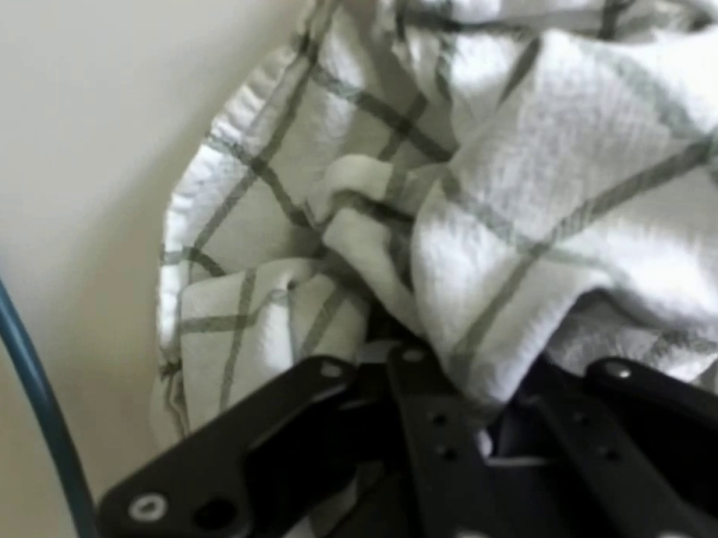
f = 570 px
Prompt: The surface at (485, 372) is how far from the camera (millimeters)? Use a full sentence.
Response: The surface at (485, 372) sits 120 millimetres from the camera.

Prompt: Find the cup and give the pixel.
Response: I can't spot any cup.

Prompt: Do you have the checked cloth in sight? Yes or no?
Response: Yes

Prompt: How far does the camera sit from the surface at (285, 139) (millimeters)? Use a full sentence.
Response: The depth of the surface at (285, 139) is 166 millimetres.

